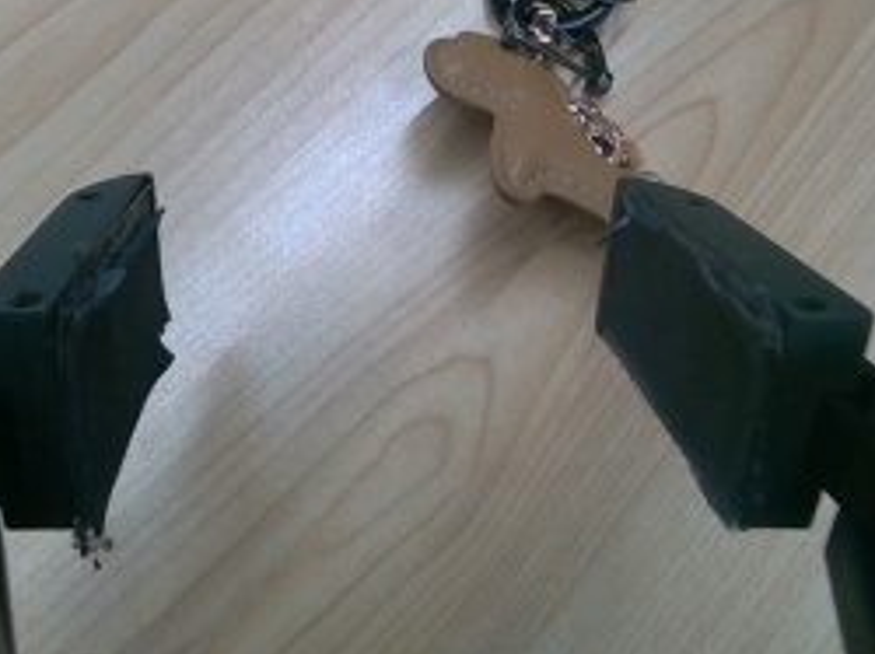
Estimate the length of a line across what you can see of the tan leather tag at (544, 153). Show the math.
Real size ≈ 4.4 cm
Opposite edges: (448, 38), (598, 218)
Size in pixels = √((598 - 448)² + (218 - 38)²) = 234 px
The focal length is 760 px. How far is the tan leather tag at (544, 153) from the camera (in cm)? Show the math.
Distance from the camera = focal length · real size / size in pixels = 760 · 4.4 / 234 = 14.3 cm
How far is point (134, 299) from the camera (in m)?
0.096
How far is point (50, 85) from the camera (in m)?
0.161
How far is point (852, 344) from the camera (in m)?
0.072
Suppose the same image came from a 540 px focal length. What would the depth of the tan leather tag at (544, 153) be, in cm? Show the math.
Distance from the camera = focal length · real size / size in pixels = 540 · 4.4 / 234 = 10.2 cm
